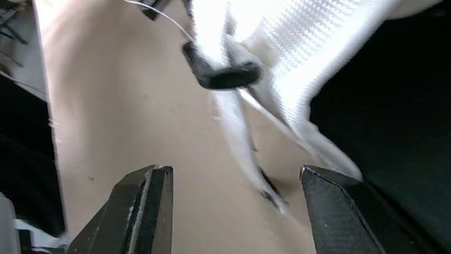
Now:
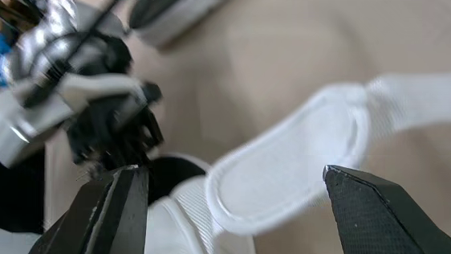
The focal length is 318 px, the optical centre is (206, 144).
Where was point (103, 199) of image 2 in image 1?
on the gripper
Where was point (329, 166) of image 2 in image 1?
on the gripper
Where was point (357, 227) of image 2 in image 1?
on the gripper
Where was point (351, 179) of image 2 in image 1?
on the gripper
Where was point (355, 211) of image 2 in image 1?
on the gripper
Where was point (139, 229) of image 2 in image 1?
on the gripper
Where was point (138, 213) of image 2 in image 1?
on the gripper
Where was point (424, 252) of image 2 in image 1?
on the gripper
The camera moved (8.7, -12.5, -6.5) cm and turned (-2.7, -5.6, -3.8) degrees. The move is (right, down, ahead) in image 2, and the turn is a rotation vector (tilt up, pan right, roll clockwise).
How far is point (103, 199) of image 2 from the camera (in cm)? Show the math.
Same point in image 1: it moves with the camera, so can't triangulate
Depth by eye ≈ 7.1 cm
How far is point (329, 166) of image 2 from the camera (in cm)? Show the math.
Same point in image 1: it moves with the camera, so can't triangulate
Depth by eye ≈ 10.0 cm
